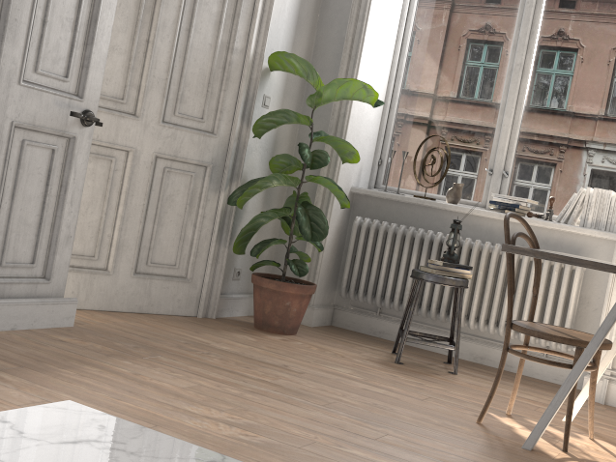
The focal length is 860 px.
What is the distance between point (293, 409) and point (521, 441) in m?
0.95

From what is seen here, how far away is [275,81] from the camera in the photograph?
17.5ft

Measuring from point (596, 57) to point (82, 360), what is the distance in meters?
3.59

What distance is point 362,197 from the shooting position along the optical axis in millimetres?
5722

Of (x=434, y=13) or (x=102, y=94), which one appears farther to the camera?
(x=434, y=13)

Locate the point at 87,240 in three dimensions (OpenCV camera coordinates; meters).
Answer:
(-1.17, 0.05, 4.65)

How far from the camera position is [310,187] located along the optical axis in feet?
18.4

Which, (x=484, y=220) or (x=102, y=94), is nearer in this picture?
(x=102, y=94)

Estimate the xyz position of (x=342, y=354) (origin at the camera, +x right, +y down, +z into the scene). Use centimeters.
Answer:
(19, 68, 473)

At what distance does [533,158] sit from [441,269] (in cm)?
113

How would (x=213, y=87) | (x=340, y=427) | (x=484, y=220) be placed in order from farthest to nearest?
(x=484, y=220) → (x=213, y=87) → (x=340, y=427)

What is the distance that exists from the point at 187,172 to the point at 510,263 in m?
2.10

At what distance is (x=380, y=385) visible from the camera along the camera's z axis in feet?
13.4

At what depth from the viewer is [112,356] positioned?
3.70m

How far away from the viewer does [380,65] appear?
226 inches

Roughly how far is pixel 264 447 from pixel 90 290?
2.20 metres

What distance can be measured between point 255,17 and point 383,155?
1400 mm

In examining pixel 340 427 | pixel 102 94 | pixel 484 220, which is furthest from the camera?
pixel 484 220

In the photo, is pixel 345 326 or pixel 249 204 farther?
pixel 345 326

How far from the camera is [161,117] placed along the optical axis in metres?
4.78

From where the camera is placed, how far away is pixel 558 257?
315 centimetres

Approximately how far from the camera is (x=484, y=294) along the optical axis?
5091 millimetres

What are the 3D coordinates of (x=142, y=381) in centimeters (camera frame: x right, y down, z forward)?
(-63, 58, 336)
